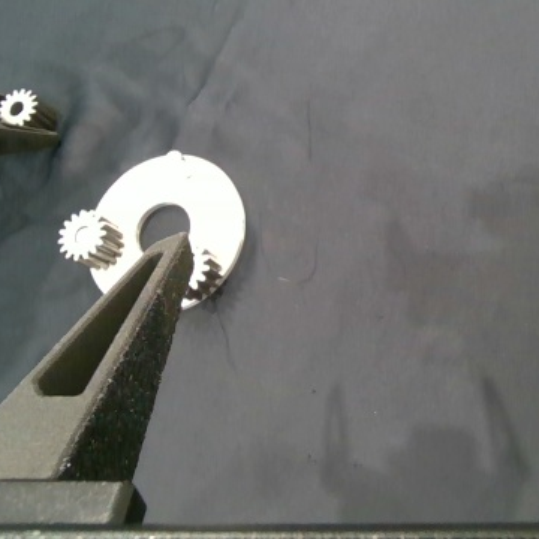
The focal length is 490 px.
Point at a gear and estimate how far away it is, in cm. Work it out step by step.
Position in the image: (90, 237)
Opposite edges: (82, 264), (100, 216)
Apparent span = √((100 − 82)² + (264 − 216)²) = 51 px
Real span ≈ 4.0 cm
Distance = focal length × real span / apparent span = 490 × 4.0 / 51 = 38.4 cm
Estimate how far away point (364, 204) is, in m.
0.384
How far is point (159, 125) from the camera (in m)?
0.442
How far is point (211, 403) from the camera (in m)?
0.363
